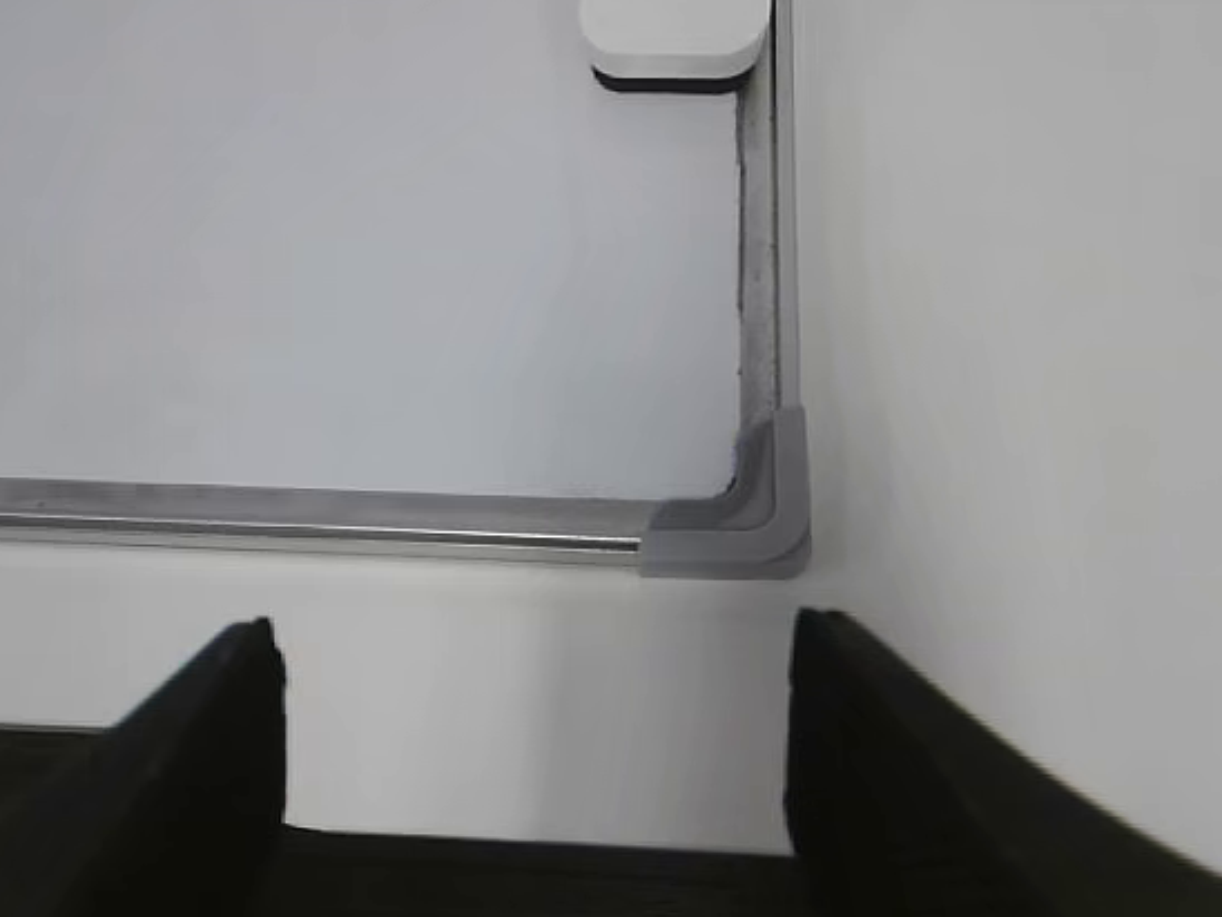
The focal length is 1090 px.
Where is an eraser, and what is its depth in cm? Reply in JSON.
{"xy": [674, 12], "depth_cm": 35.8}
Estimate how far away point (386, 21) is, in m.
0.387
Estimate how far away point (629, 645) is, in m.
0.304
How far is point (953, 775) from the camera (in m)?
0.086
